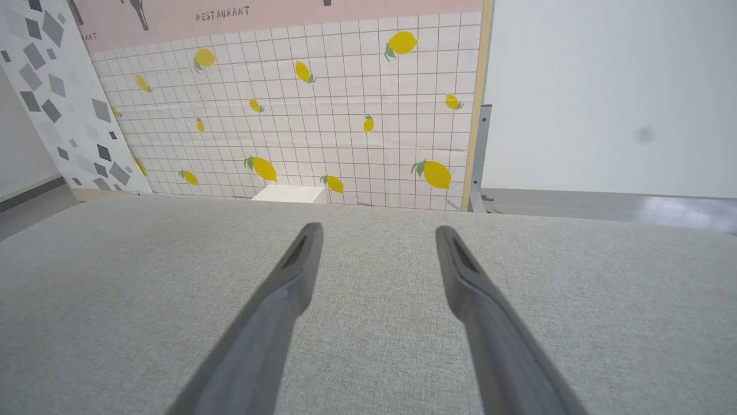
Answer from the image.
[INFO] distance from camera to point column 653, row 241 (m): 0.302
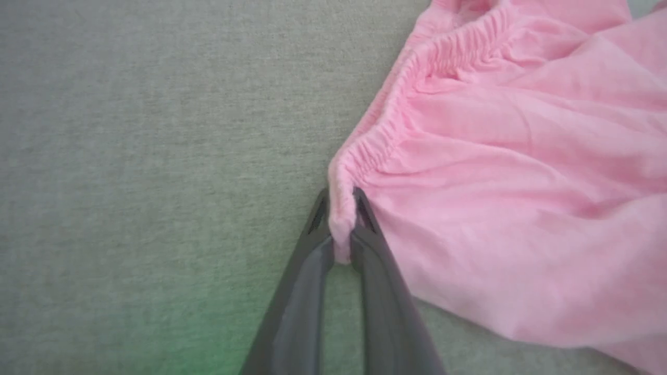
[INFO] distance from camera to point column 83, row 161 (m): 0.102
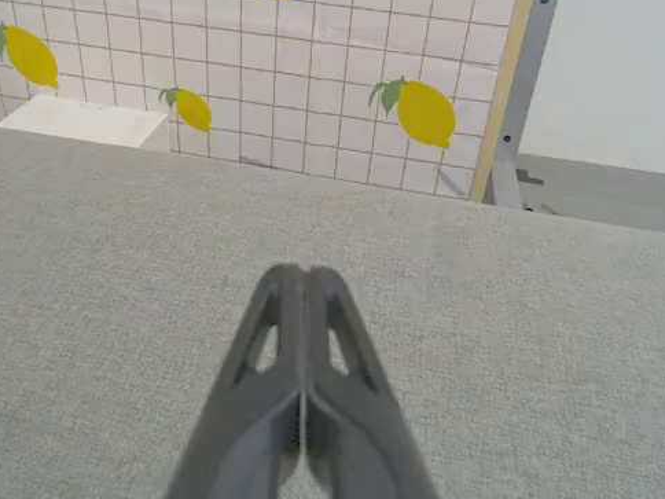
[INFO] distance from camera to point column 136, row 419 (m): 0.274
